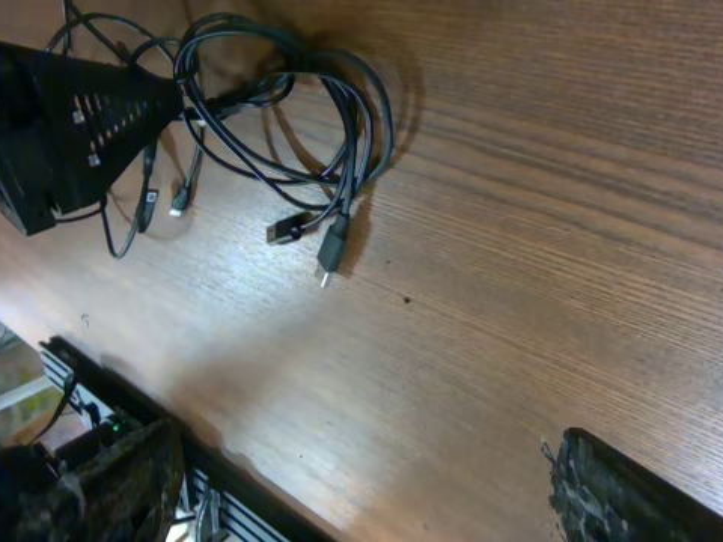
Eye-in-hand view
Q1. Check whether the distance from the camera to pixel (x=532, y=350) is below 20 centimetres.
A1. no

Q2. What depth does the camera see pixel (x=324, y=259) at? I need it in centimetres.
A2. I'd say 29.5 centimetres.

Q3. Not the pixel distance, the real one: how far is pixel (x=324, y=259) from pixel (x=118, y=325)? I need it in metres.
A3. My estimate is 0.320 metres.

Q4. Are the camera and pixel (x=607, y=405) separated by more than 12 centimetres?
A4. yes

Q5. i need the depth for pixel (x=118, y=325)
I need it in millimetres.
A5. Roughly 509 millimetres from the viewpoint.

